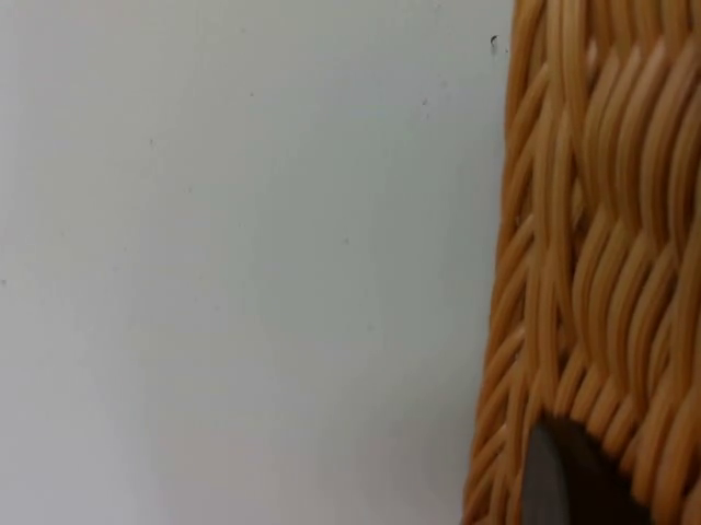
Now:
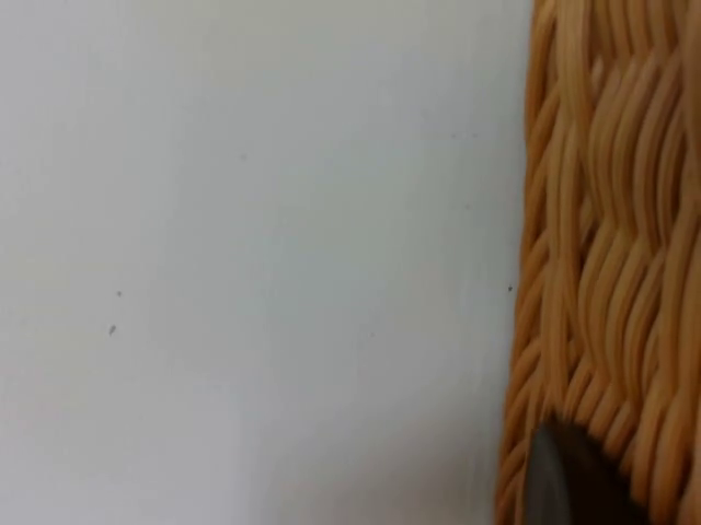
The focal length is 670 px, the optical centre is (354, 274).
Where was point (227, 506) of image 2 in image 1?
out of view
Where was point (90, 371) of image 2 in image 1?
out of view
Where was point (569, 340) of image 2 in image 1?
moved
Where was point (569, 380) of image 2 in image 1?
moved
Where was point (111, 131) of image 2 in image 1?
out of view
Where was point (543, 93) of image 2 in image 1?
moved
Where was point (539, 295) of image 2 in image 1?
moved
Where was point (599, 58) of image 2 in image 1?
moved
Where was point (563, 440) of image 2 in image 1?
on the gripper
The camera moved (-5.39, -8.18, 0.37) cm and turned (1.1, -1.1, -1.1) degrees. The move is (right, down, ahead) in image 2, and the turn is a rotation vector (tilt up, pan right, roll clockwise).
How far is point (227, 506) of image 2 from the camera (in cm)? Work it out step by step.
Same point in image 1: out of view, so can't triangulate
Estimated depth ≈ 15.3 cm
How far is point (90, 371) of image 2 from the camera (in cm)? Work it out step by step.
Same point in image 1: out of view, so can't triangulate
Estimated depth ≈ 13.8 cm
